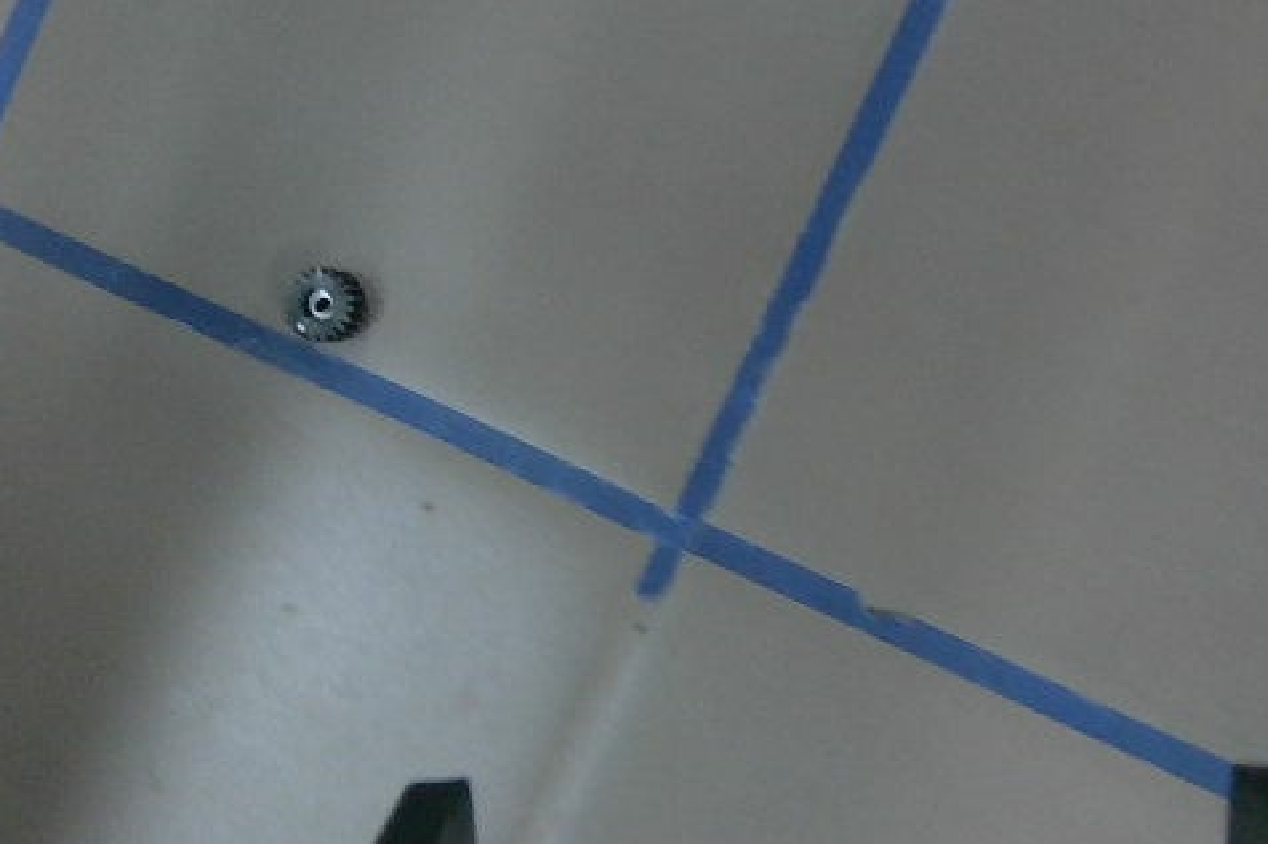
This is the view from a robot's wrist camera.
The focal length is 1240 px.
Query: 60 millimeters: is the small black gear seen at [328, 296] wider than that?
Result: No
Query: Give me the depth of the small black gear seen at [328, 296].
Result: I'd estimate 36.3 centimeters.
